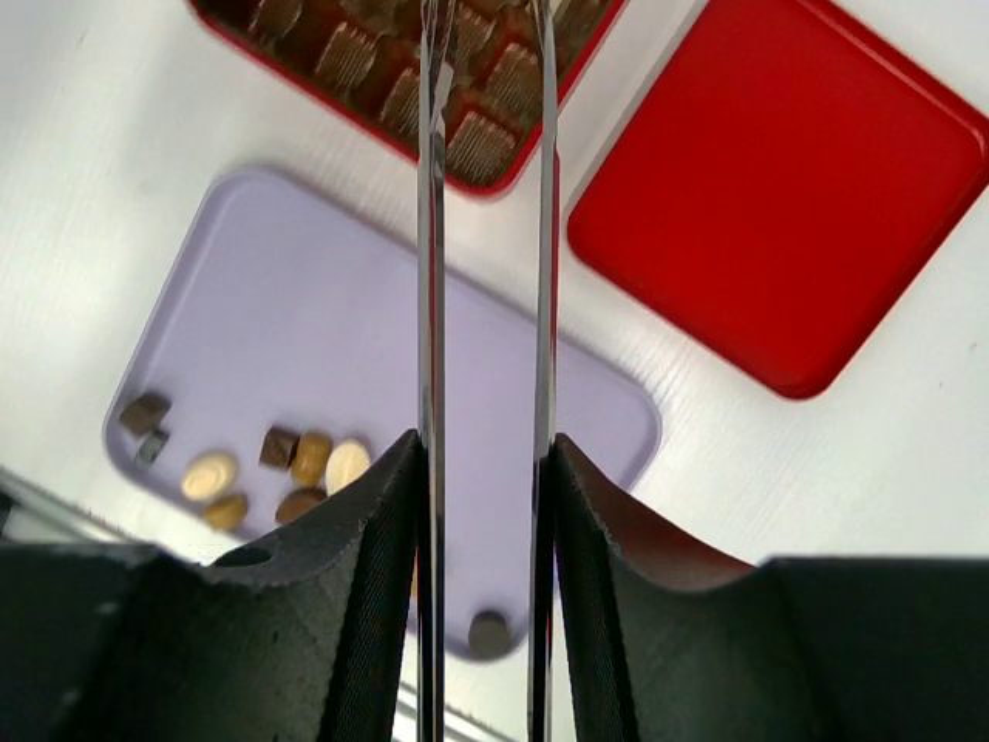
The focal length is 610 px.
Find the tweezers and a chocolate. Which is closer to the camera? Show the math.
Tweezers: pixel (444, 31), depth ≈ 32.4 cm
Chocolate: pixel (142, 416), depth ≈ 36.8 cm
Comparison: 32.4 < 36.8
Closer: tweezers
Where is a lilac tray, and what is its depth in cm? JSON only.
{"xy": [283, 320], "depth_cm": 37.1}
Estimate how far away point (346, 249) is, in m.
0.361
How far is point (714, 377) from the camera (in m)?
0.371
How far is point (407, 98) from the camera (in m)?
0.334
